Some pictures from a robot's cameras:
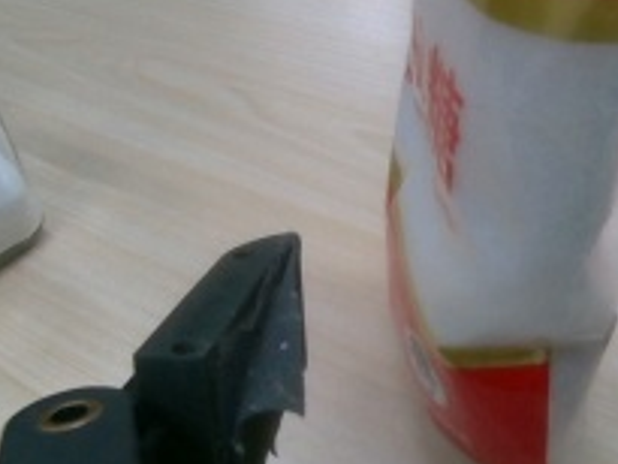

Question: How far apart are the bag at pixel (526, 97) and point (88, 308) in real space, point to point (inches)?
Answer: 7.8 inches

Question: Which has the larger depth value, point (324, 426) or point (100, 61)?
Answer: point (100, 61)

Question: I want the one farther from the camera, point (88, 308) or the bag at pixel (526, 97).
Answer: point (88, 308)

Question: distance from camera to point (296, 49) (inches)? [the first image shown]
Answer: 16.4 inches

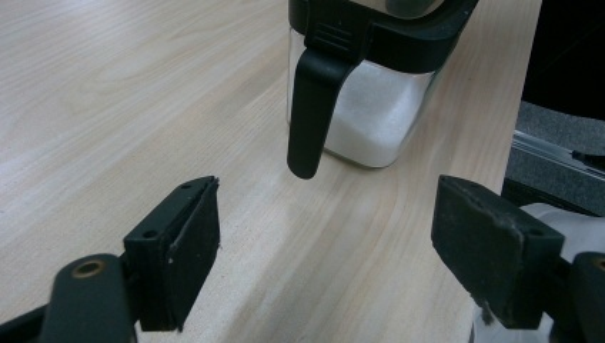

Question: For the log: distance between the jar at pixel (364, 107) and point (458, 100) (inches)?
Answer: 4.6 inches

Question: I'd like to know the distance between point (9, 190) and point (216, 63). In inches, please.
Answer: 5.8 inches

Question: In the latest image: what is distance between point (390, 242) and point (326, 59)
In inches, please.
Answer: 3.7 inches

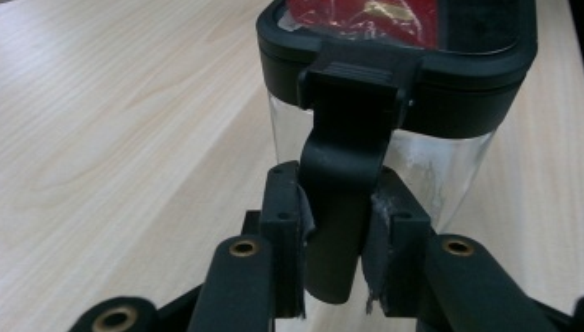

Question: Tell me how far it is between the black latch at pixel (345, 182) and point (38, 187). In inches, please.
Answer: 7.1 inches

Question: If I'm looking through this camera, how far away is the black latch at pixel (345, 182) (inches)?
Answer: 2.8 inches

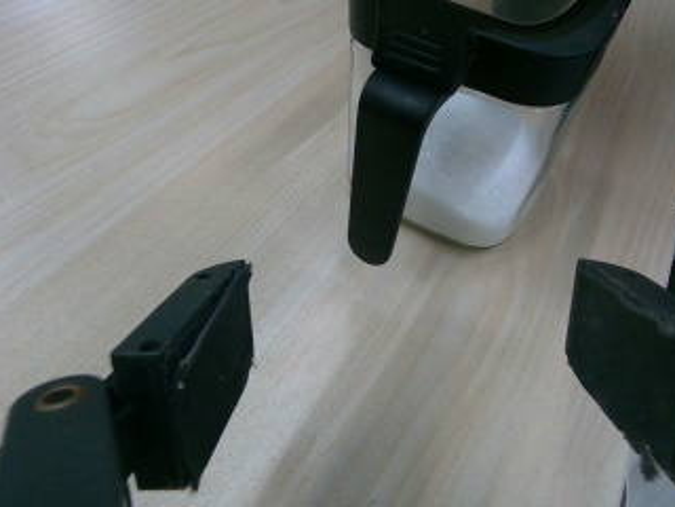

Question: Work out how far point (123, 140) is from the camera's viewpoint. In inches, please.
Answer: 8.4 inches

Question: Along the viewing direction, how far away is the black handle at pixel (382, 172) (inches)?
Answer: 5.0 inches

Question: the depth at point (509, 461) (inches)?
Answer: 5.1 inches

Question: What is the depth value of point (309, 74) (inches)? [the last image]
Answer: 9.8 inches

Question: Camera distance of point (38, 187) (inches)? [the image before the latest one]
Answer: 7.3 inches

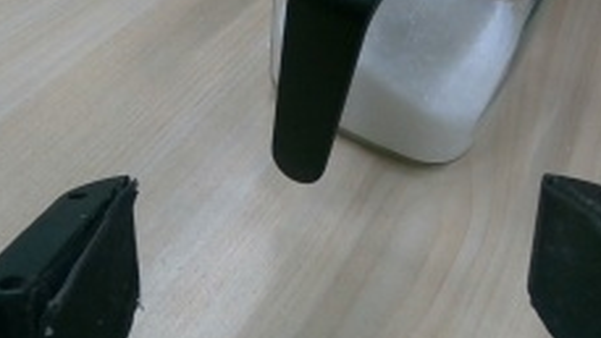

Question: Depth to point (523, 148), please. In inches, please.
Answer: 7.6 inches

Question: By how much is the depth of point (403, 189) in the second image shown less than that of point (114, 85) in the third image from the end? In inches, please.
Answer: 2.8 inches

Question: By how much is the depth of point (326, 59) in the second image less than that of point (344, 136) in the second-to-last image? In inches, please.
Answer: 4.0 inches

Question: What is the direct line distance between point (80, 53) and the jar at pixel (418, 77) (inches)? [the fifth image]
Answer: 4.8 inches

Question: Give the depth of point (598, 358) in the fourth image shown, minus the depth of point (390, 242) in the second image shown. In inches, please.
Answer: -2.8 inches

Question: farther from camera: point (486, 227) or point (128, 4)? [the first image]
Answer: point (128, 4)

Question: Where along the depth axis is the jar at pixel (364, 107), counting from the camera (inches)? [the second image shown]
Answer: 5.9 inches

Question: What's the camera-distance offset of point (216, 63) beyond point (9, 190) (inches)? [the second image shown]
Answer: 3.1 inches

